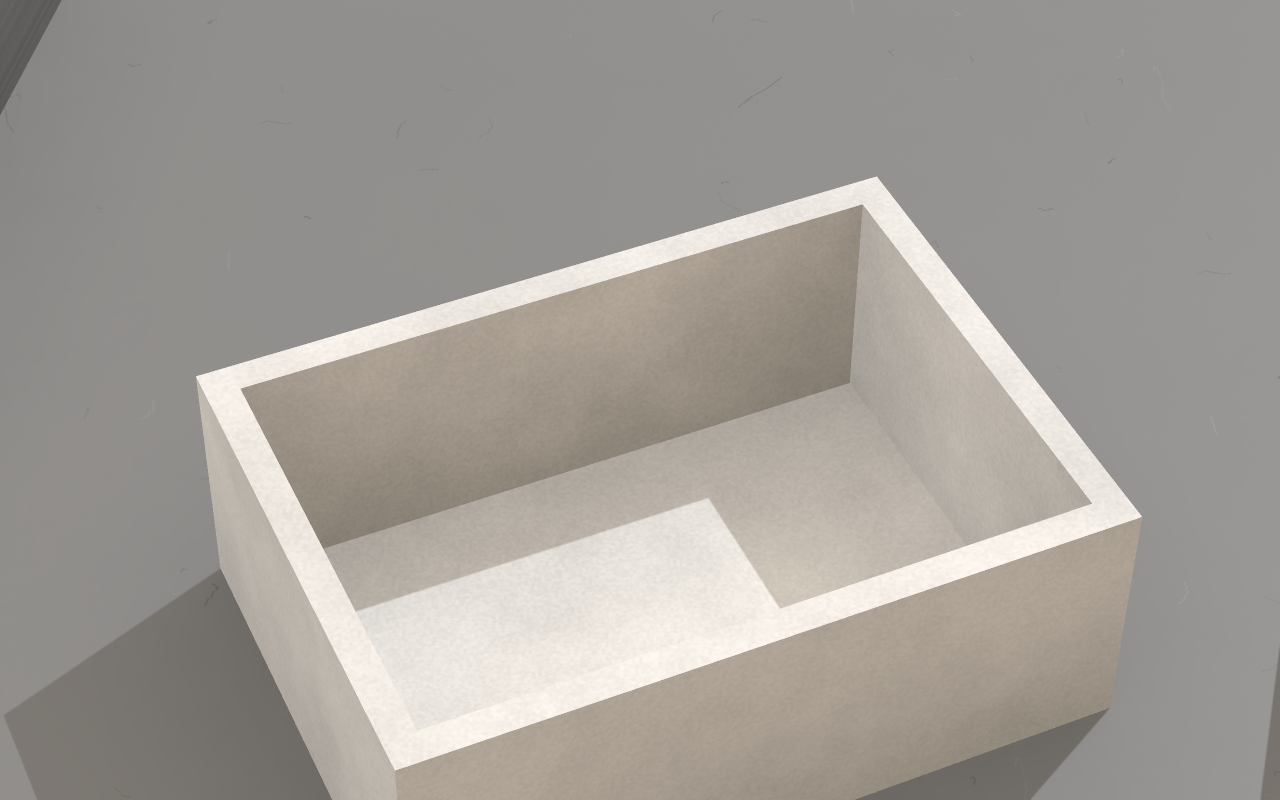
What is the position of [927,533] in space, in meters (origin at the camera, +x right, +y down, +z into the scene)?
(0.049, 0.023, 0.538)

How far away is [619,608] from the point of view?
1.724 feet

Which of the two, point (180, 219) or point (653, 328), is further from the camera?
point (180, 219)

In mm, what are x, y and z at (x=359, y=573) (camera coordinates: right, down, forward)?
(-47, 29, 531)

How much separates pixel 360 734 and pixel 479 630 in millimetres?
62

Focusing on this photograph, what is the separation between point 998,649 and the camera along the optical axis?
1.607 ft

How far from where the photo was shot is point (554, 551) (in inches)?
21.05

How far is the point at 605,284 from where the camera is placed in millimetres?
522

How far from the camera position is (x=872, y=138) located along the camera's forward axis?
2.031 ft

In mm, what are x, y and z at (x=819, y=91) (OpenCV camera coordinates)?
(36, -62, 630)

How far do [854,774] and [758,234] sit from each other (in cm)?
9.4

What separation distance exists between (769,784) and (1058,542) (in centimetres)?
5.8

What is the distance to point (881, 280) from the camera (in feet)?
1.763

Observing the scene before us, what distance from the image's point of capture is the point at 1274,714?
1.685 feet

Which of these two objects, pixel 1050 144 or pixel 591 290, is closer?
pixel 591 290

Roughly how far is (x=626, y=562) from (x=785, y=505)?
31mm

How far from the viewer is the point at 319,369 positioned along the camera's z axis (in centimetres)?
50.7

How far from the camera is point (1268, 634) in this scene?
1.726 feet

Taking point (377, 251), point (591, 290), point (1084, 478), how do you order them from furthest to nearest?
1. point (377, 251)
2. point (591, 290)
3. point (1084, 478)

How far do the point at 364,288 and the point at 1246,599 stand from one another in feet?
0.565

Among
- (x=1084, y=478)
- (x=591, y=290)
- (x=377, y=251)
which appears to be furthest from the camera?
(x=377, y=251)

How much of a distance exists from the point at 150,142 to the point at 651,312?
135mm
